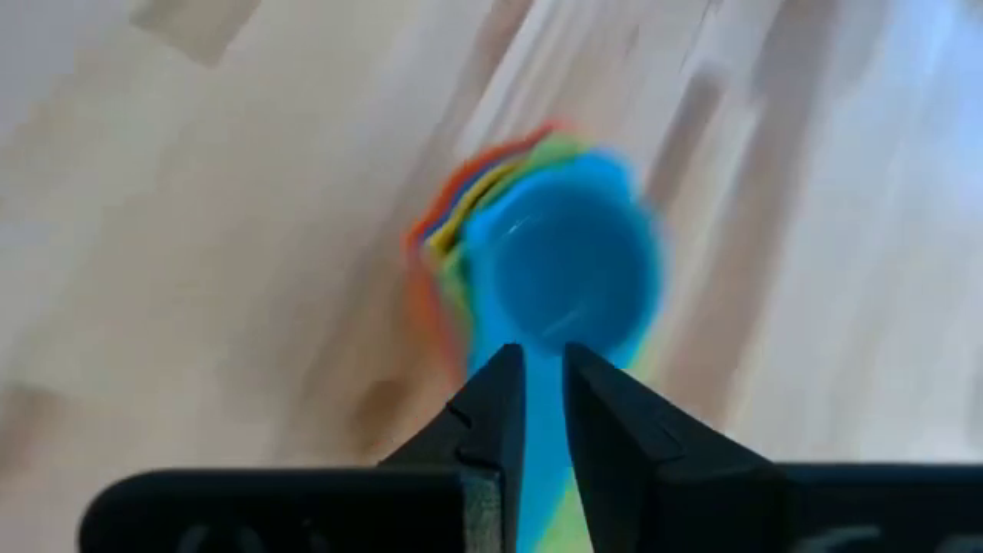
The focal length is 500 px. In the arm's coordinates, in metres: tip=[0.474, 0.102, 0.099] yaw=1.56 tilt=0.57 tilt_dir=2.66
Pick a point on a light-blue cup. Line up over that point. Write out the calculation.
Light-blue cup: pixel (561, 245)
Going straight down, the gripper lands at: (456, 358)
Offset right in the image ≈ 0.023 m
Offset up in the image ≈ 0.037 m
Image right, in the arm's axes = (cos(yaw), sin(yaw)) = (cos(1.56), sin(1.56)) = (0.011, 1.000)
Image up, in the arm's axes = (-sin(yaw), cos(yaw)) = (-1.000, 0.011)
Move = offset right * image right + offset up * image up = 0.023 * (0.011, 1.000) + 0.037 * (-1.000, 0.011) = (-0.037, 0.023) m
Target = tip + move = (0.474, 0.102) + (-0.037, 0.023) = (0.437, 0.125) m
Distance to move = sqrt((-0.037)^2 + 0.023^2) = 0.044 m
Lined up before the move (within 0.02 m)? 0.044 >= 0.02, so no
